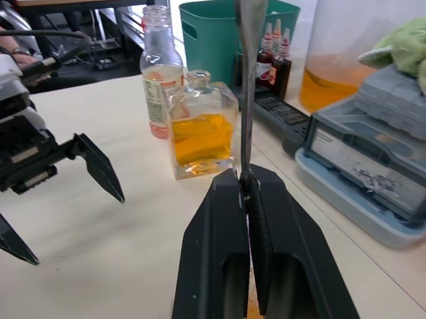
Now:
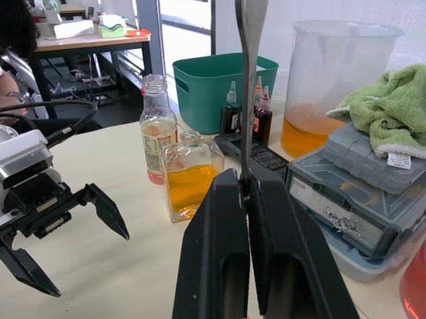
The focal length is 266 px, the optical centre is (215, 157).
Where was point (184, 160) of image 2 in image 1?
[191, 105]
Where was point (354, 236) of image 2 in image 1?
[389, 197]
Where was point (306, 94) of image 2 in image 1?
[335, 36]
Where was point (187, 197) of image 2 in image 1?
[194, 152]
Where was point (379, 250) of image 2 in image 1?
[421, 213]
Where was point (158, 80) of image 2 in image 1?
[161, 11]
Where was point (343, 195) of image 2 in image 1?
[381, 148]
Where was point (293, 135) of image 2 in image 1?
[313, 91]
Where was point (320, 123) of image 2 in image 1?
[348, 72]
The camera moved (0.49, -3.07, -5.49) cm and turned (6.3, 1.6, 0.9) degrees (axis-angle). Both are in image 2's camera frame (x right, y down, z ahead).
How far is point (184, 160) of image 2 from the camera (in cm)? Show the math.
Match in image 1: (191, 105)
Lens distortion: small
Corrected for the turn = (191, 105) rotated by (-6.3, -1.6, -0.9) degrees = (183, 135)
Shift in y = 135 − 160 = -25 px
Pixels from centre = 135 − 157 = -22 px
Depth = (focal length × move down − pixels from centre × move ahead) ÷ shift = (266 × (-3.07) − (-22) × (-5.49)) ÷ (-25) = (-816.62 − 120.78) ÷ (-25) = -937.4 ÷ (-25) = 37.5 cm
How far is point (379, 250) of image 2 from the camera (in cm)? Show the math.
Match in image 1: (421, 213)
Lens distortion: small
Corrected for the turn = (421, 213) rotated by (-6.3, -1.6, -0.9) degrees = (416, 240)
Shift in x = 416 − 379 = 37 px
Pixels from centre = 416 − 215 = 201 px
Depth = (focal length × move right − pixels from centre × move ahead) ÷ shift = (266 × 0.49 − 201 × (-5.49)) ÷ 37 = (130.34 − (-1103.49)) ÷ 37 = 1233.83 ÷ 37 = 33.3 cm
